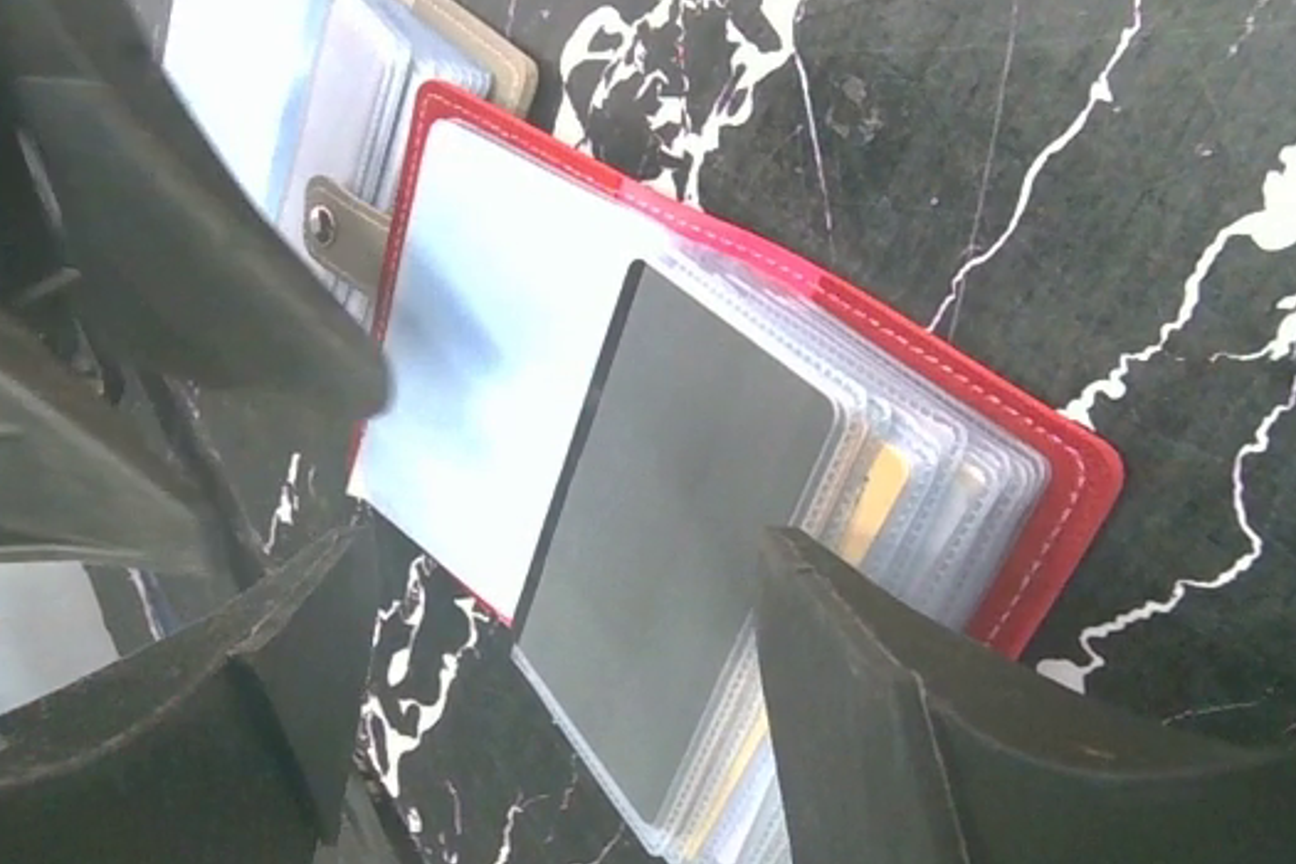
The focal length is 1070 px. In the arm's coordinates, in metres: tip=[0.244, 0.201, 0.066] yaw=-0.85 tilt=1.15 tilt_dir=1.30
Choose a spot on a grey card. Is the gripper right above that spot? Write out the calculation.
Grey card: pixel (677, 536)
Where the gripper would land: (721, 529)
Gap right in the picture ≈ -0.010 m
Gap up in the picture ≈ -0.002 m
Picture right, in the arm's axes = (cos(yaw), sin(yaw)) = (cos(-0.85), sin(-0.85)) = (0.660, -0.751)
Picture up, in the arm's axes = (-sin(yaw), cos(yaw)) = (0.751, 0.660)
Move = gap right × picture right + gap up × picture up = -0.010 × (0.660, -0.751) + (-0.002) × (0.751, 0.660) = (-0.008, 0.006) m
Target = tip + move = (0.244, 0.201) + (-0.008, 0.006) = (0.236, 0.207) m
Length of the move = √((-0.008)² + 0.006²) = 0.010 m
Lined up (within 0.02 m)? 0.010 < 0.02, so yes
